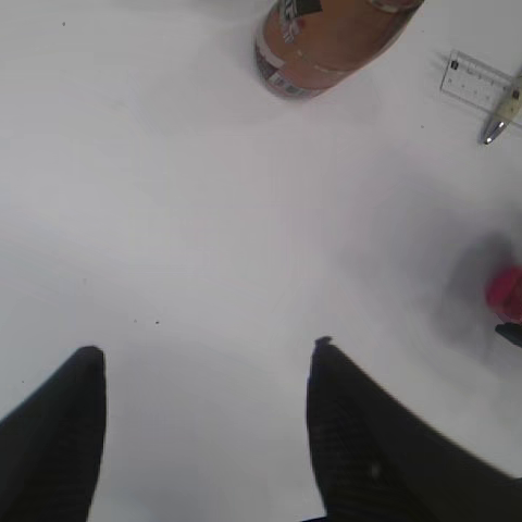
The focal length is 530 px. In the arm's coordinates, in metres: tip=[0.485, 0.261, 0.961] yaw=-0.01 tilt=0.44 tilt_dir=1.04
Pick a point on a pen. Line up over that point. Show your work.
Pen: at (516, 98)
Going straight down, the gripper lands at: (126, 298)
Gap right in the picture ≈ 0.253 m
Gap up in the picture ≈ 0.132 m
Picture right, in the arm's axes = (cos(yaw), sin(yaw)) = (cos(-0.01), sin(-0.01)) = (1.000, -0.010)
Picture up, in the arm's axes = (-sin(yaw), cos(yaw)) = (0.010, 1.000)
Move = gap right * picture right + gap up * picture up = 0.253 * (1.000, -0.010) + 0.132 * (0.010, 1.000) = (0.254, 0.129) m
Target = tip + move = (0.485, 0.261) + (0.254, 0.129) = (0.739, 0.390) m
Distance to move = sqrt(0.254^2 + 0.129^2) = 0.285 m
Lined up before the move (within 0.02 m)? 0.285 >= 0.02, so no
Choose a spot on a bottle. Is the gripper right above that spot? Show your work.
Bottle: at (312, 42)
Going straight down, the gripper lands at: (126, 298)
Gap right in the picture ≈ 0.082 m
Gap up in the picture ≈ 0.131 m
Picture right, in the arm's axes = (cos(yaw), sin(yaw)) = (cos(-0.01), sin(-0.01)) = (1.000, -0.010)
Picture up, in the arm's axes = (-sin(yaw), cos(yaw)) = (0.010, 1.000)
Move = gap right * picture right + gap up * picture up = 0.082 * (1.000, -0.010) + 0.131 * (0.010, 1.000) = (0.083, 0.130) m
Target = tip + move = (0.485, 0.261) + (0.083, 0.130) = (0.568, 0.391) m
Distance to move = sqrt(0.083^2 + 0.130^2) = 0.154 m
Lined up (within 0.02 m)? 0.154 >= 0.02, so no
